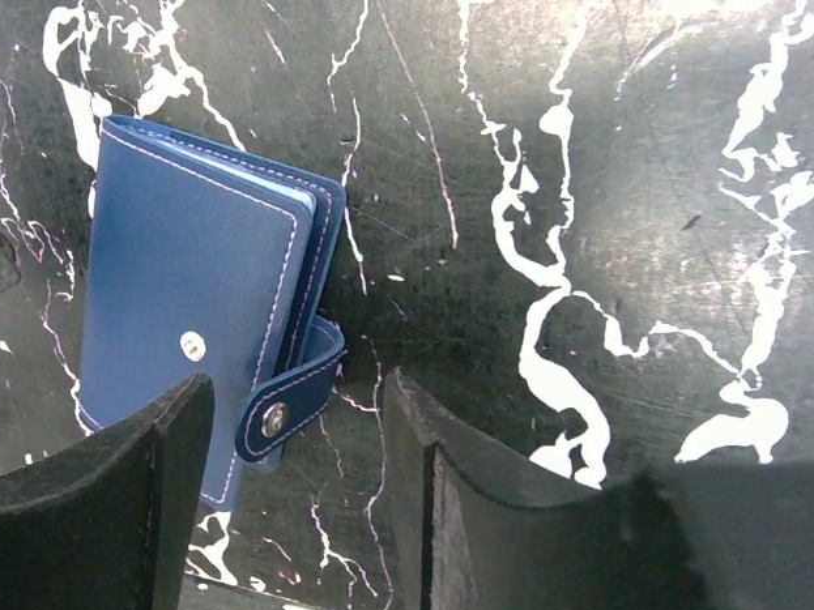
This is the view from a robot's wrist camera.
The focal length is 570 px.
What's the depth to the card holder at (190, 280)? Answer: Estimated at 0.160 meters.
What lateral offset separates the card holder at (190, 280) from the gripper's fingertips? Answer: It comes to 0.030 meters left.
